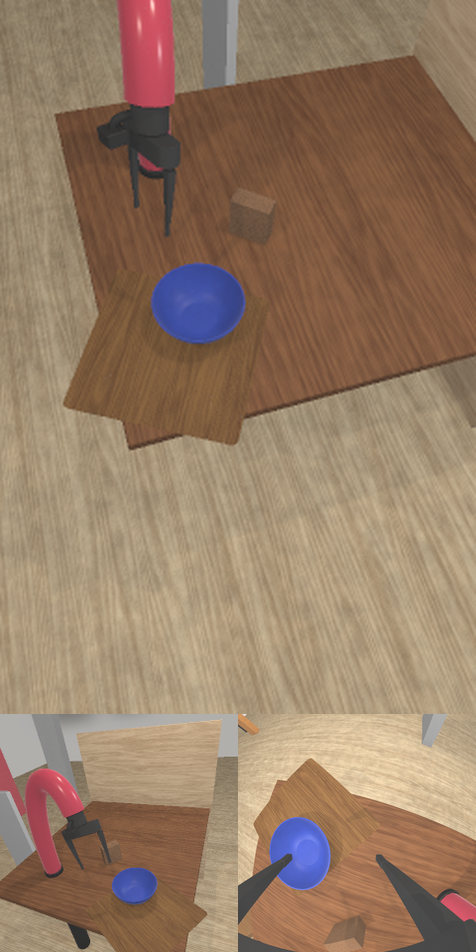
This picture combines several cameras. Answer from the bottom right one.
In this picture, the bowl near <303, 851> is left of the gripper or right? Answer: Left.
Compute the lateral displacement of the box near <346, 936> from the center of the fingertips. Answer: Right 0.8 inches.
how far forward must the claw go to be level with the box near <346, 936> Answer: 1.5 inches.
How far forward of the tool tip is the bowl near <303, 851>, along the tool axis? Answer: 7.6 inches.
